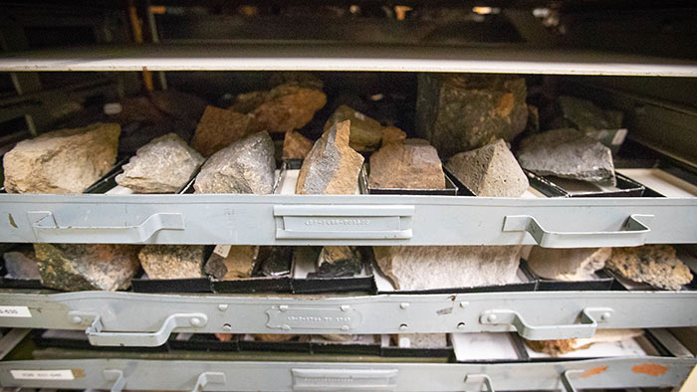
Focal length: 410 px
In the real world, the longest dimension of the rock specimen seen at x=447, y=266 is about 15 centimetres.
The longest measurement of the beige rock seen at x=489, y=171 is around 8 centimetres.
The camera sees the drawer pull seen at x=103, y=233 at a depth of 36 centimetres.
